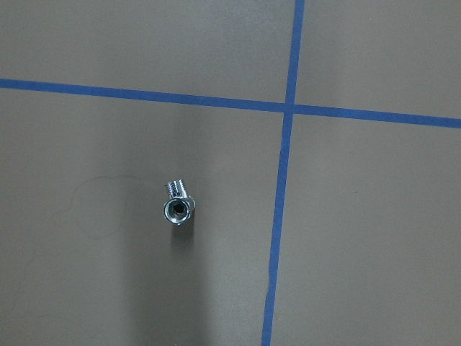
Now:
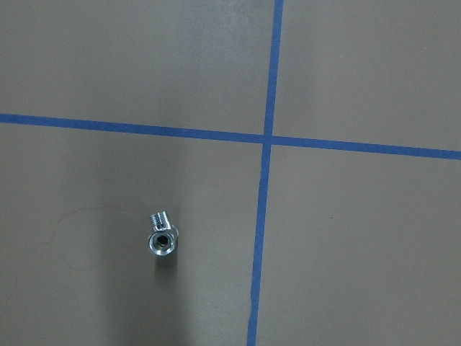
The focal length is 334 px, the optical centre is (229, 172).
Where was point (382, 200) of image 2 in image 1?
[412, 173]
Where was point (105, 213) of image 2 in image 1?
[122, 182]
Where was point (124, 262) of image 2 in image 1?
[141, 231]
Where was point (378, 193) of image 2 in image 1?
[408, 166]
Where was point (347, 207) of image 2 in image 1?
[373, 180]
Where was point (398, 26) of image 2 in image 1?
out of view
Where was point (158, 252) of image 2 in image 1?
[174, 220]
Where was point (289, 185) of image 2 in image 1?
[311, 157]
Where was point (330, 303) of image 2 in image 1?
[353, 280]
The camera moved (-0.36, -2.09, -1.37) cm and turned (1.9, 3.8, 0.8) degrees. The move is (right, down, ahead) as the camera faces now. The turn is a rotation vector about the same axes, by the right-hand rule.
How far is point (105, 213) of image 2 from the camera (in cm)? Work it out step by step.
Same point in image 1: (122, 182)
Lens distortion: small
With the camera's turn undone = (122, 182) rotated by (-1.9, -3.8, -0.8) degrees = (97, 195)
Disparity in y = 195 - 213 = -18 px
Pixels from centre = 195 - 172 = 23 px
Depth = (focal length · move down - pixels from centre · move ahead) / disparity = (334 · (-2.09) - 23 · (-1.37)) / (-18) = (-698.06 - (-31.51)) / (-18) = -666.55 / (-18) = 37.0 cm
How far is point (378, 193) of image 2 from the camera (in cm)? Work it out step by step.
Same point in image 1: (408, 166)
Lens distortion: small
With the camera's turn undone = (408, 166) rotated by (-1.9, -3.8, -0.8) degrees = (380, 175)
Disparity in y = 175 - 193 = -18 px
Pixels from centre = 175 - 172 = 3 px
Depth = (focal length · move down - pixels from centre · move ahead) / disparity = (334 · (-2.09) - 3 · (-1.37)) / (-18) = (-698.06 - (-4.11)) / (-18) = -693.95 / (-18) = 38.6 cm
